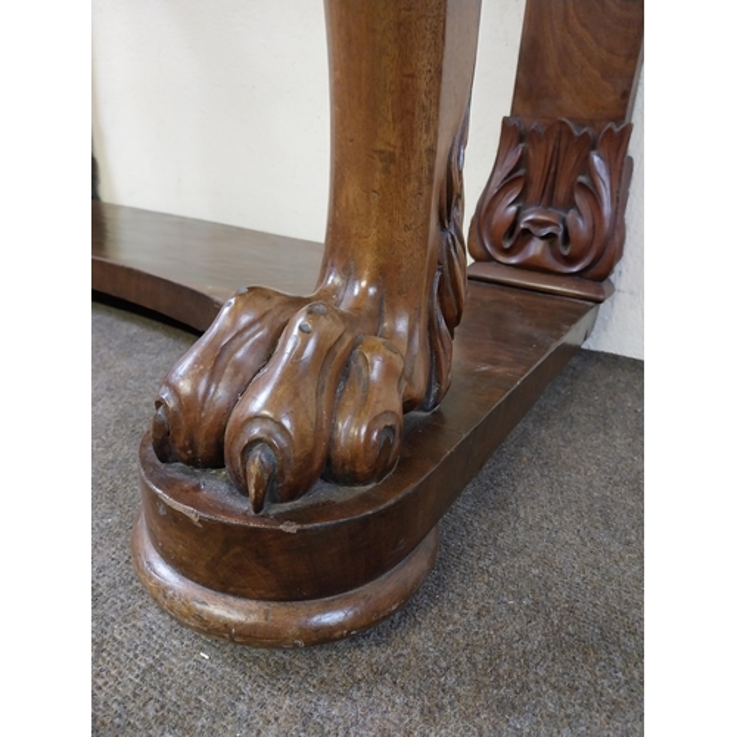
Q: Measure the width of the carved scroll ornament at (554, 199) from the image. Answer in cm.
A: Roughly 14.2 cm
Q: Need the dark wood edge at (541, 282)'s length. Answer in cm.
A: Roughly 12.9 cm
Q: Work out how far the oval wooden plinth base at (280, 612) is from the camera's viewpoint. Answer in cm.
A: Roughly 50.2 cm
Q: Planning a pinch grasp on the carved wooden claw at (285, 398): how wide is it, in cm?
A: Roughly 12.0 cm
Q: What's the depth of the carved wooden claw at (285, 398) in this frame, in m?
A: Roughly 0.485 m
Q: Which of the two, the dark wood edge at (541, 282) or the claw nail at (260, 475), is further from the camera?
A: The dark wood edge
